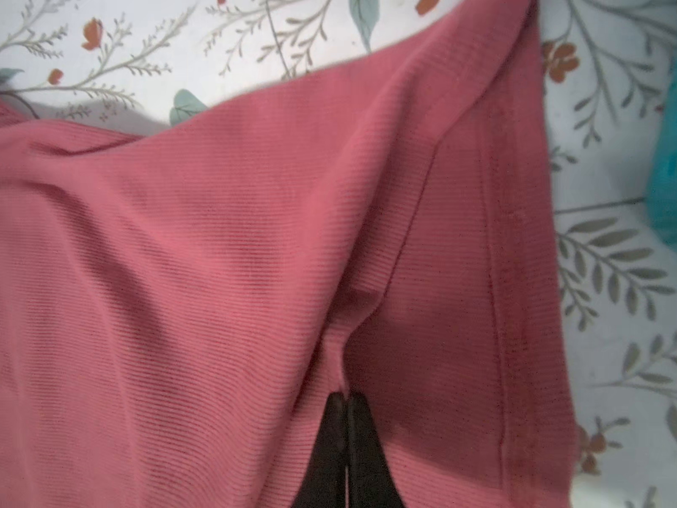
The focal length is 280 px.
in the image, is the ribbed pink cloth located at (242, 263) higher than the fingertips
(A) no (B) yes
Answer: (B)
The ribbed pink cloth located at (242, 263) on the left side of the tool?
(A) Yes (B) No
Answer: (A)
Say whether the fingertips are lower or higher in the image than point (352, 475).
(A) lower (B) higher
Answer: (B)
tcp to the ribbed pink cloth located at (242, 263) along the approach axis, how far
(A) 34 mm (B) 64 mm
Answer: (A)
